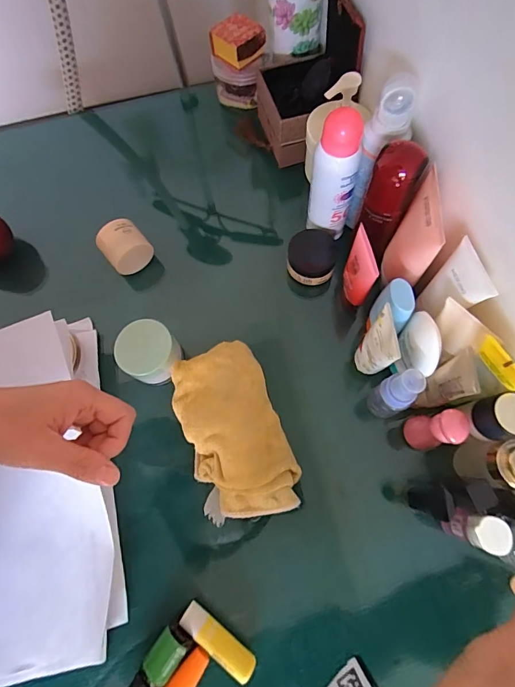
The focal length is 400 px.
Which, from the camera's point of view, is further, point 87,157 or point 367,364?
point 87,157

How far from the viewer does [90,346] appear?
1.530 ft

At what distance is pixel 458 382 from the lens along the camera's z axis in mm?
315

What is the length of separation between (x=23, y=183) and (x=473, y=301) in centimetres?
77.2

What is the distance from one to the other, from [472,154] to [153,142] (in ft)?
2.415

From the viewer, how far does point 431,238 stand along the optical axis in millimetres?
318

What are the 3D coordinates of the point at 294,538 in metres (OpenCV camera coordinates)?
(0.073, 0.358, 0.842)

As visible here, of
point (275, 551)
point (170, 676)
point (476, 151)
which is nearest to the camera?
point (170, 676)

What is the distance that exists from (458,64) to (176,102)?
57.5 cm

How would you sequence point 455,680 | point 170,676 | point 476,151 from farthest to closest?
point 476,151 > point 170,676 > point 455,680

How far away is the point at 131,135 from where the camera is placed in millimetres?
963

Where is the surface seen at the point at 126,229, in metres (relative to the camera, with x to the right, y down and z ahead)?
(-0.150, -0.136, 0.452)

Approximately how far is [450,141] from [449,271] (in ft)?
1.645

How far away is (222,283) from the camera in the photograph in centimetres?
122.5

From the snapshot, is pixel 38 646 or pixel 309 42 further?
pixel 309 42

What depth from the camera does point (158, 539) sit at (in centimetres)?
68.5

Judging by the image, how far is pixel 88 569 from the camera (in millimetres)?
404

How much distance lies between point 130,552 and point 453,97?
0.867 metres

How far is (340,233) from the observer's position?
0.479 meters

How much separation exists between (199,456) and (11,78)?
2.680 ft

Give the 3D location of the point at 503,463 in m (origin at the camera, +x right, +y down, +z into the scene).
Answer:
(0.195, 0.090, 0.332)

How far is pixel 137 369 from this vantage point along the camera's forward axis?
0.397 m
